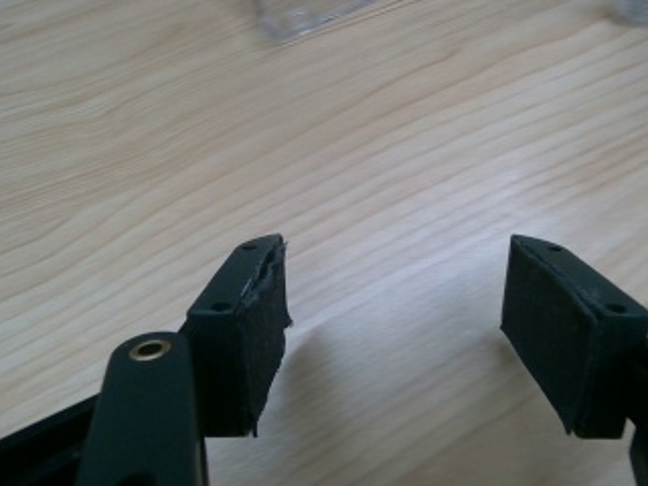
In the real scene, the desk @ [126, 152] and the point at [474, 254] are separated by 130 mm, point to point.
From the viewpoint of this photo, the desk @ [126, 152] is 168 mm away.
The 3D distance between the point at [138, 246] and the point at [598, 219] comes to 140 mm.
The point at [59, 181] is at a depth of 164 mm.
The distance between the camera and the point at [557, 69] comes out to 160 mm.
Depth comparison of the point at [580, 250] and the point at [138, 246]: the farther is the point at [138, 246].
